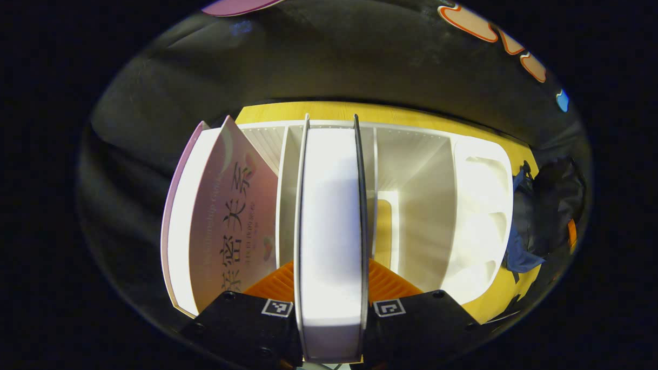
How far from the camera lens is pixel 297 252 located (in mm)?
85

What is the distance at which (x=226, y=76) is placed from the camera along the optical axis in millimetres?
266

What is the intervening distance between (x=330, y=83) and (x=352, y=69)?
6.5 centimetres

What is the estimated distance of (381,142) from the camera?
6.52 inches

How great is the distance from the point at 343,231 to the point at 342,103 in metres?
0.382

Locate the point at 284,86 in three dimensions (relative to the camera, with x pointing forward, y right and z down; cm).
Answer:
(32.9, -10.2, -25.7)

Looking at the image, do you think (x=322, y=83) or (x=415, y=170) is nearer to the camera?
(x=415, y=170)

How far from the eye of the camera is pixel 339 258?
83 mm

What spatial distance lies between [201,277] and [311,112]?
397 mm

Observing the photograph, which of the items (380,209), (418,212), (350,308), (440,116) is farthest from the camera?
(440,116)

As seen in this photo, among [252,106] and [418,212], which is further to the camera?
[252,106]

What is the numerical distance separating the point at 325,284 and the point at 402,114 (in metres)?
0.427

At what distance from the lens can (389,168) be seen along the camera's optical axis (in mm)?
219

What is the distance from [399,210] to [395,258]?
9.6 cm

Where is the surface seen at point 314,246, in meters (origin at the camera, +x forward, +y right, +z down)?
(0.086, -0.008, 0.037)

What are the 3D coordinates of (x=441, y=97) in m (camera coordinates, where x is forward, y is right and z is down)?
(0.288, 0.259, -0.232)

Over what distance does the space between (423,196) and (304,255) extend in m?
0.187

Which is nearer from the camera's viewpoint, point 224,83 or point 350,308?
point 350,308

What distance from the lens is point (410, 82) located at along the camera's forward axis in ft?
0.883

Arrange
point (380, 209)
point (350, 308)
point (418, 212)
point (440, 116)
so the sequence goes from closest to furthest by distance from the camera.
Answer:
point (350, 308) → point (418, 212) → point (380, 209) → point (440, 116)

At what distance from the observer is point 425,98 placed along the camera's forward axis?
0.310 meters

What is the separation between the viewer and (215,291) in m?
0.077

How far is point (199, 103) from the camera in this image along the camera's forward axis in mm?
320
